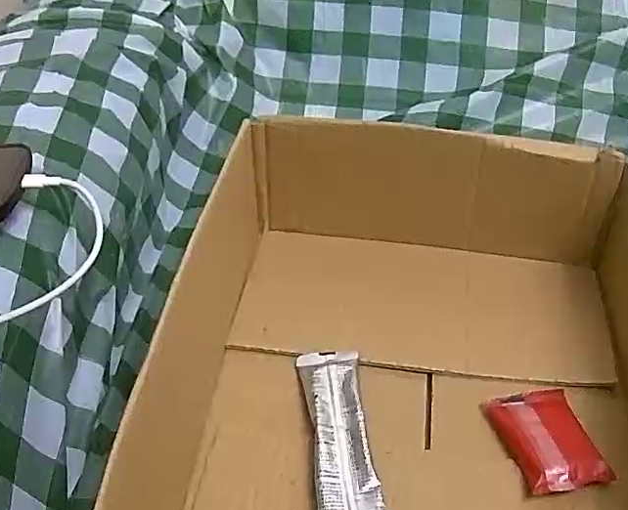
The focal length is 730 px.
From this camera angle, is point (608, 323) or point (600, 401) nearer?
point (600, 401)

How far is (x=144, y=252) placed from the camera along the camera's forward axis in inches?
22.97

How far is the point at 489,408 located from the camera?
0.436 m

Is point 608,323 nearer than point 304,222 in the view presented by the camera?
Yes

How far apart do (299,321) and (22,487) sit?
22.5 cm

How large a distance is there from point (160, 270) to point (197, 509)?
0.254m

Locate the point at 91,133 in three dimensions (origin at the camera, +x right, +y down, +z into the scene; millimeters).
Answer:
(-162, -94, 519)

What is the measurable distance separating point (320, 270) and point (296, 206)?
2.23 inches

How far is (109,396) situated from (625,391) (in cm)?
34.5

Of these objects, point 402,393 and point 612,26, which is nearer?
point 402,393

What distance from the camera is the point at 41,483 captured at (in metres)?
0.361

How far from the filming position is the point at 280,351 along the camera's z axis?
0.478 meters

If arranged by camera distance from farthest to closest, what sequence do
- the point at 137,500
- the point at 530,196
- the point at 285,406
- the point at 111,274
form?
the point at 530,196
the point at 111,274
the point at 285,406
the point at 137,500

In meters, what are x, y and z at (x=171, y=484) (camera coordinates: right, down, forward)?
(-0.074, 0.118, 0.360)

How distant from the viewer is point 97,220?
47.5cm

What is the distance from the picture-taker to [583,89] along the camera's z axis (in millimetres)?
708

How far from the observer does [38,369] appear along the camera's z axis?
1.268 ft

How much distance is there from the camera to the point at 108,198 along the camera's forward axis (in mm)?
500

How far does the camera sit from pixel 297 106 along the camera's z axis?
0.774m

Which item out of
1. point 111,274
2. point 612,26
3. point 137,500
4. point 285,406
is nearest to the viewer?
point 137,500

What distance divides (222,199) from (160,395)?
0.509ft

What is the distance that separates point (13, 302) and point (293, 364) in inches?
7.29

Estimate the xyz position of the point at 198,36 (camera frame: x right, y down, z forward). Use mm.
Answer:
(-116, -229, 724)
